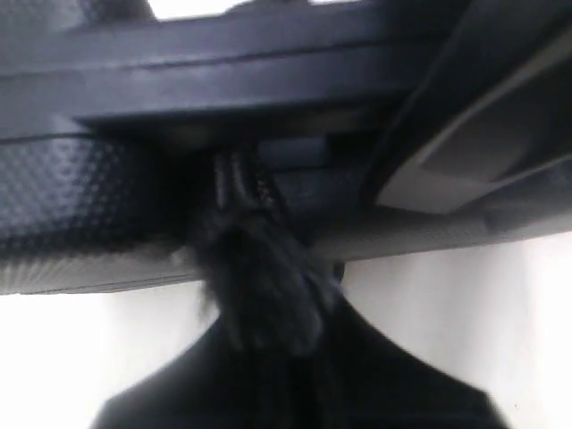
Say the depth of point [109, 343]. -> 10.6 inches
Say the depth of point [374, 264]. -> 11.1 inches
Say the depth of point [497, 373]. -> 10.2 inches
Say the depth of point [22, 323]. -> 10.8 inches
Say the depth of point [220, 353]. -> 2.8 inches
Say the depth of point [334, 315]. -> 3.3 inches
